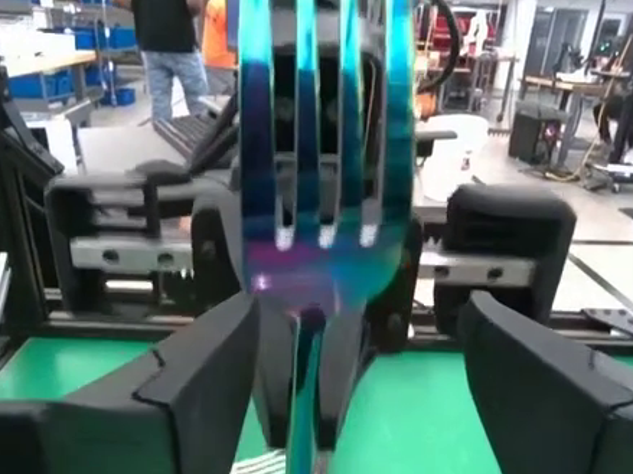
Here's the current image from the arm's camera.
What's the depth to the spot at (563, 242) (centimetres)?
16.9

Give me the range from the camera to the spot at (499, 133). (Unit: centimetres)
520.5

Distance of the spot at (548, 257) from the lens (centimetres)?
17.2

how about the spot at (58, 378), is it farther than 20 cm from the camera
yes

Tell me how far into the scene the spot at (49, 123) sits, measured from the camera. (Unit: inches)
48.5

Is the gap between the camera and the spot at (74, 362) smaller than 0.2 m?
no

